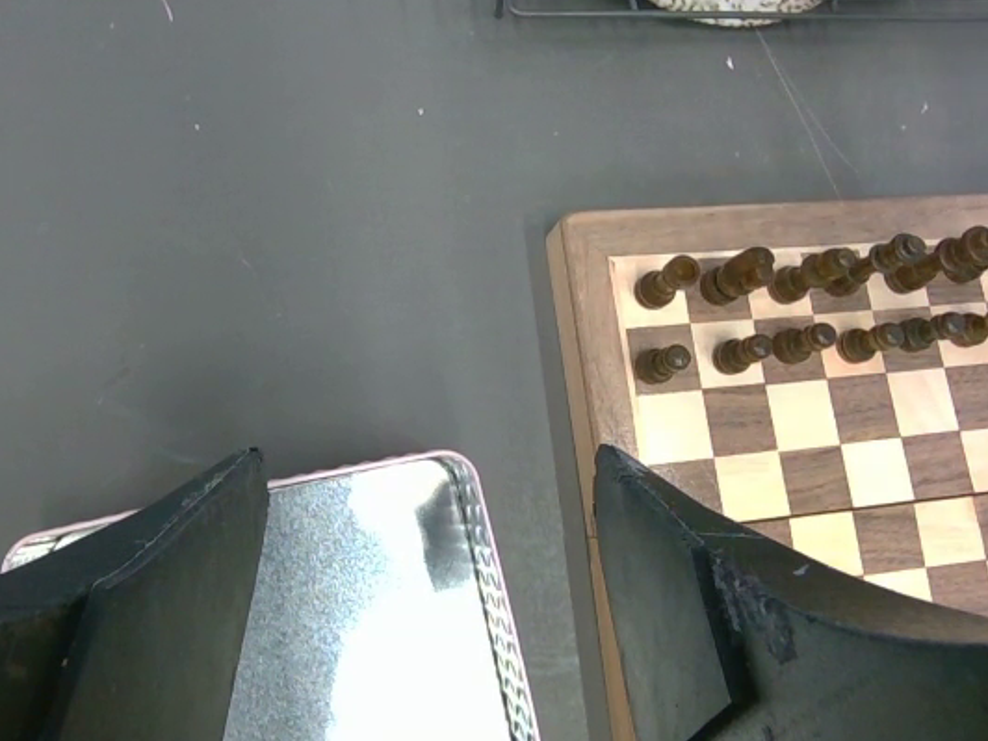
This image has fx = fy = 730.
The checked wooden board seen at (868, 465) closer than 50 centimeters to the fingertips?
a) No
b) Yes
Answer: b)
